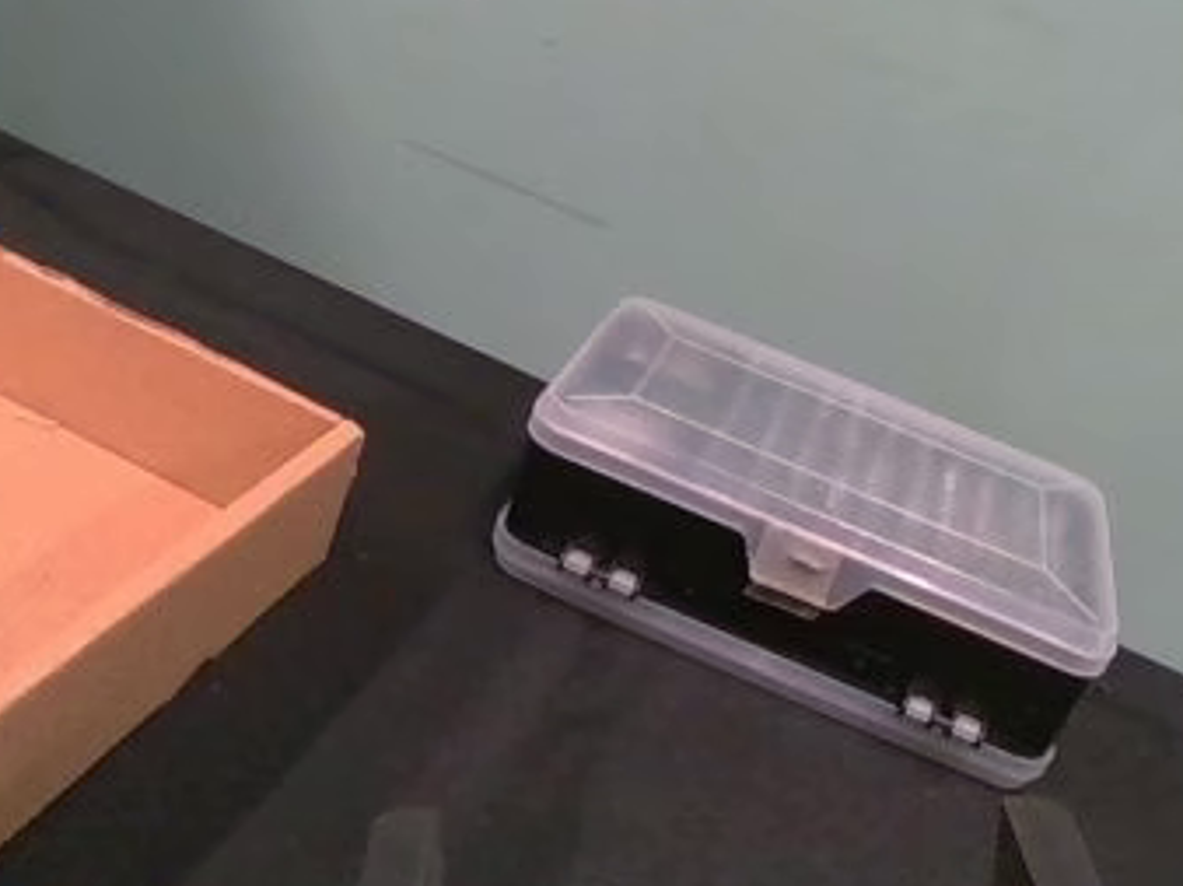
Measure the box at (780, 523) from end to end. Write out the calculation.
True span ≈ 15.1 cm
Edges: (532, 419), (1107, 660)
Span in pixels = √((1107 − 532)² + (660 − 419)²) = 623 px
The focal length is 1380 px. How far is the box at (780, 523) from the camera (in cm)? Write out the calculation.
Distance from the camera = focal length × true span / span in pixels = 1380 × 15.1 / 623 = 33.4 cm
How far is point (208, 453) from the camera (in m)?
0.345
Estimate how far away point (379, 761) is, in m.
0.297
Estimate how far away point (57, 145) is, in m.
0.829
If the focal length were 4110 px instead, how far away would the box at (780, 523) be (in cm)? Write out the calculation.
Distance from the camera = focal length × true span / span in pixels = 4110 × 15.1 / 623 = 99.6 cm
